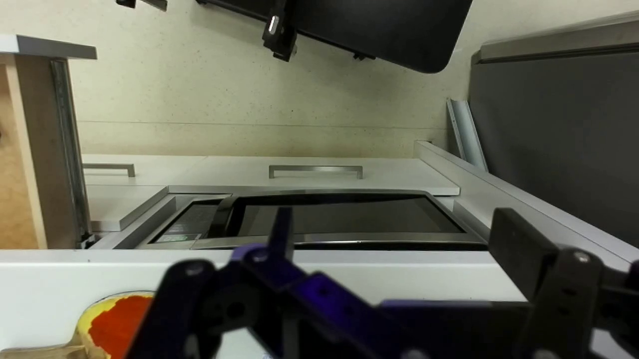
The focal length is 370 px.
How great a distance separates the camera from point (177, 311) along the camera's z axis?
9.0cm

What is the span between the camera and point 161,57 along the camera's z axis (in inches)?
43.39

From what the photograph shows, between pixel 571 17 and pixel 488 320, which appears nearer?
pixel 488 320

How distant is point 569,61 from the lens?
74.8 centimetres

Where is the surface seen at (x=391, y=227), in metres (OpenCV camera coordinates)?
(0.121, 0.080, 0.640)

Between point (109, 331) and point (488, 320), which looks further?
point (109, 331)

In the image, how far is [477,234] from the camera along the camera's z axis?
60.5cm

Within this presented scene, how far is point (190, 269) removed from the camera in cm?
10.5

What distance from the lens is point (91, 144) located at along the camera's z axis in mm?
1165

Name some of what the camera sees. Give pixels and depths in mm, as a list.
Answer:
- microwave [344,214]: 697 mm

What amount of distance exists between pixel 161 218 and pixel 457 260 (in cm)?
56.9

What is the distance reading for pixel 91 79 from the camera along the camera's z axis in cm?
111.0

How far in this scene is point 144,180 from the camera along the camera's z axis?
34.09 inches

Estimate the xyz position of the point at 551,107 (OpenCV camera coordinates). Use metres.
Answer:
(0.500, -0.160, 0.800)

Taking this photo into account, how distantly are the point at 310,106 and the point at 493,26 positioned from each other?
613 millimetres

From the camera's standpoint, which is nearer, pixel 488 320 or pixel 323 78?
pixel 488 320

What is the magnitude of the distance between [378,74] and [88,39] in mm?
873

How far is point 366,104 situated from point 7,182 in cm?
93.1
